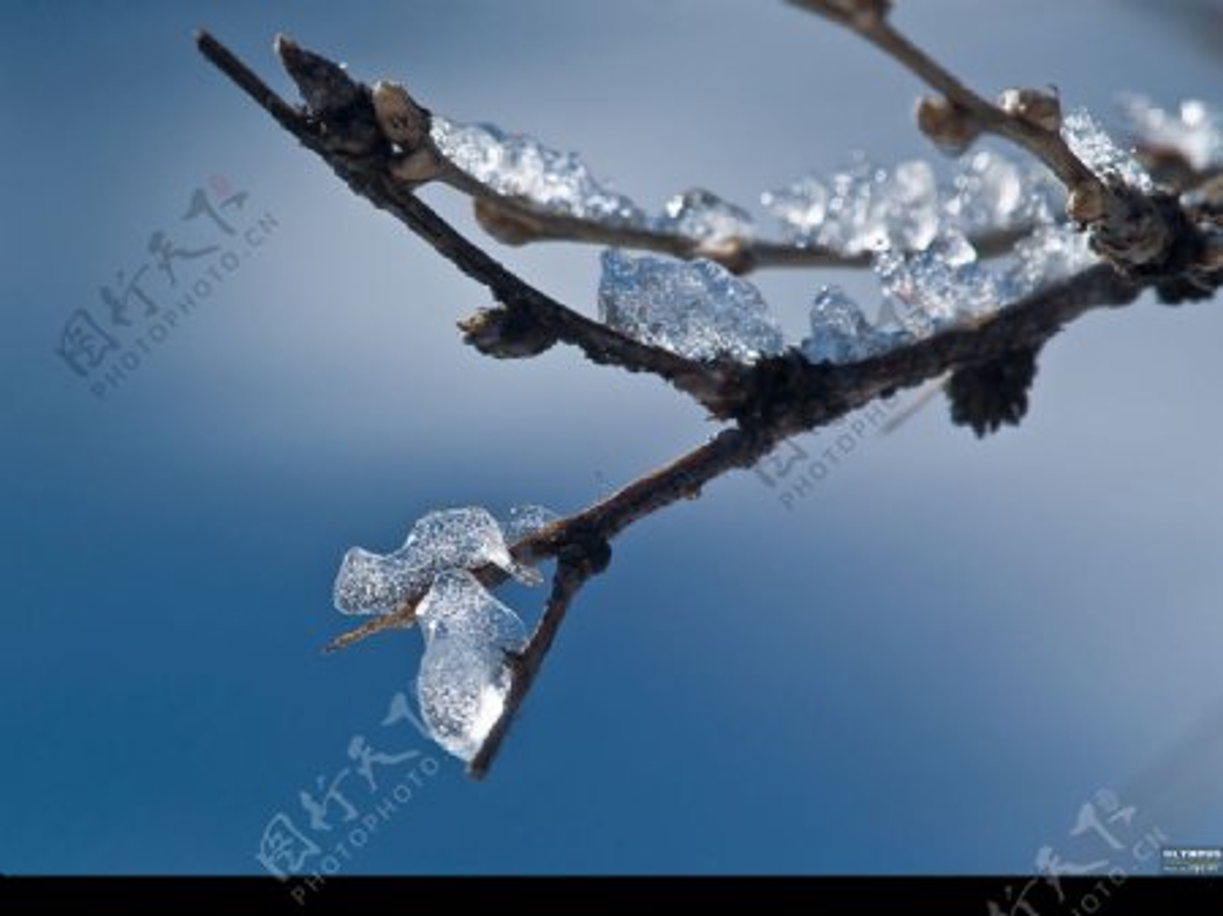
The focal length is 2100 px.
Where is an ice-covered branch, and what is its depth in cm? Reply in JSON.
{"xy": [390, 191], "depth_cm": 20.6}
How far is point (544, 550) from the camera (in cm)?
22.1
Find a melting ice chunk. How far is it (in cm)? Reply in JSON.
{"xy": [531, 172], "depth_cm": 23.2}
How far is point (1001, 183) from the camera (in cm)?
25.4
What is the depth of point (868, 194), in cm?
25.2
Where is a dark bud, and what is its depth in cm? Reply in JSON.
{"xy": [506, 332], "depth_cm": 21.5}
